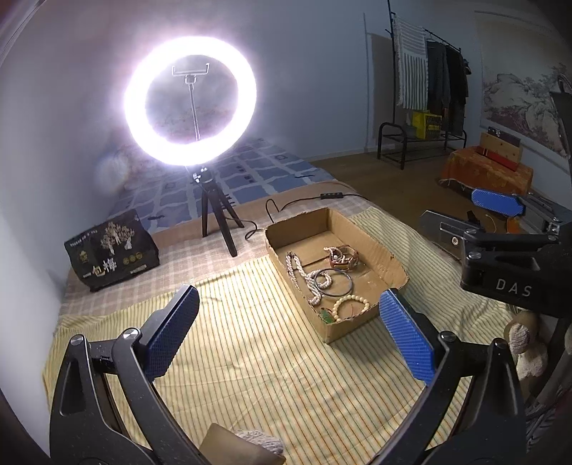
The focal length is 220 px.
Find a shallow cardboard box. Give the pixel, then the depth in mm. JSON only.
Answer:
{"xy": [387, 256], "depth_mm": 368}

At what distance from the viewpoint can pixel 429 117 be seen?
1659 mm

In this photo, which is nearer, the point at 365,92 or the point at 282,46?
the point at 282,46

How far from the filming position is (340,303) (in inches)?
13.73

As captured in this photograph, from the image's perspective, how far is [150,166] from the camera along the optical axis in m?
0.980

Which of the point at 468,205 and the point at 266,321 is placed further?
the point at 468,205

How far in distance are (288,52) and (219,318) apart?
1.851 m

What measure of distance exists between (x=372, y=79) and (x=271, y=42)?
1.080 meters

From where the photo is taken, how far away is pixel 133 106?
282 millimetres

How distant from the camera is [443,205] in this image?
1.211 m

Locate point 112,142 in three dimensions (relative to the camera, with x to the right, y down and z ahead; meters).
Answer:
(-0.947, -0.452, 0.846)

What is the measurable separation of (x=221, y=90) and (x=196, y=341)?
18.05 inches

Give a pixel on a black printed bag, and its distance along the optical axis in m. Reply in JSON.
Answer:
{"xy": [110, 250], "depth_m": 0.395}

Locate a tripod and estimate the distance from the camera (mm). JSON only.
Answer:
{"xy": [205, 177], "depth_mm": 444}

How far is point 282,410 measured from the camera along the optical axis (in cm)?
21.6

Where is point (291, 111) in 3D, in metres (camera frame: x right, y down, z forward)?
(0.038, -0.959, 1.663)

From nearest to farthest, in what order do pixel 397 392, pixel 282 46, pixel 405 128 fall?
pixel 397 392, pixel 282 46, pixel 405 128

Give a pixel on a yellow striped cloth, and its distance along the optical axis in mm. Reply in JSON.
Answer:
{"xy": [250, 339], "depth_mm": 313}

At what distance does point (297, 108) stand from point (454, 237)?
185.3cm

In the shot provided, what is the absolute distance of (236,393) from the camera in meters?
0.236

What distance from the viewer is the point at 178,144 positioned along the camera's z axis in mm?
373
